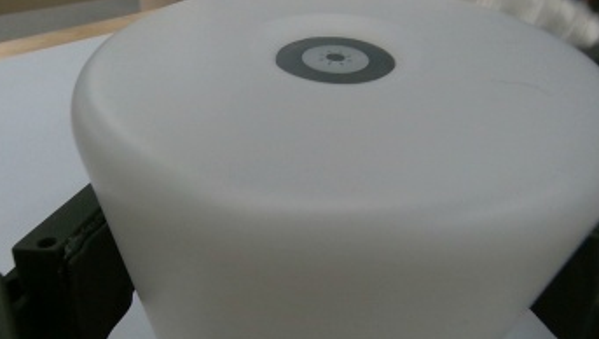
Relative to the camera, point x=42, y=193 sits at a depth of 0.200 meters.
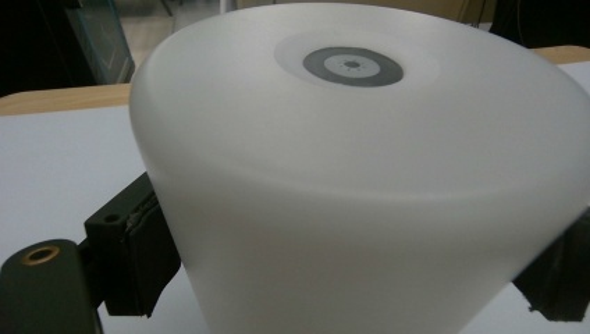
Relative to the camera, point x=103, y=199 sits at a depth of 0.190 meters.
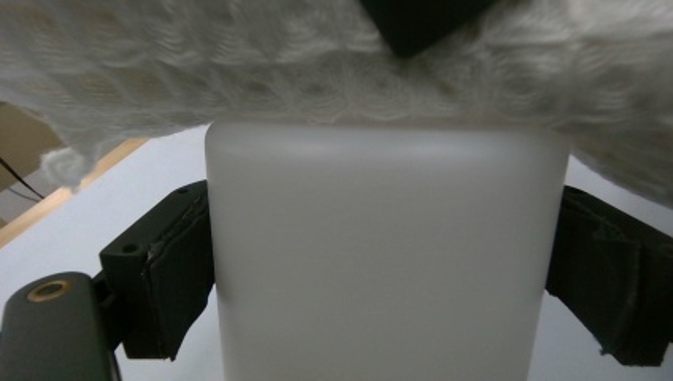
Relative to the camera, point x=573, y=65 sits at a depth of 0.054 meters.
